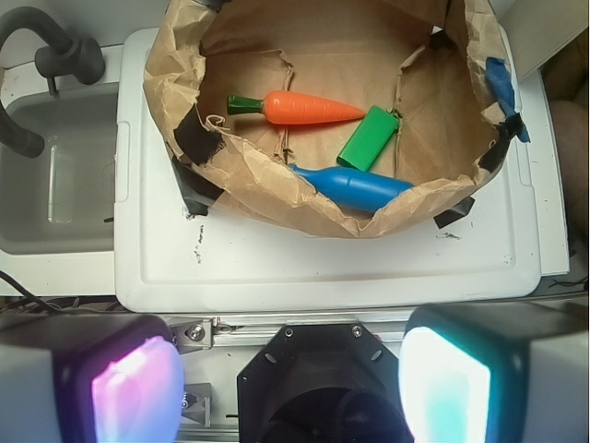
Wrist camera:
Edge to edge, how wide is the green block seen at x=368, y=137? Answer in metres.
0.031 metres
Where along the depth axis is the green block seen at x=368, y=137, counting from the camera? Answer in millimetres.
275 millimetres
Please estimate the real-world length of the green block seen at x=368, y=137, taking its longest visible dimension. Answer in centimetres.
6.4 centimetres
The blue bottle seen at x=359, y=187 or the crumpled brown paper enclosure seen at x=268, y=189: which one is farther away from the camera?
the blue bottle
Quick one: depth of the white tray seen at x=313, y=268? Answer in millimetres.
289 millimetres
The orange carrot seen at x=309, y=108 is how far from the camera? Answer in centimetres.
27.1 centimetres
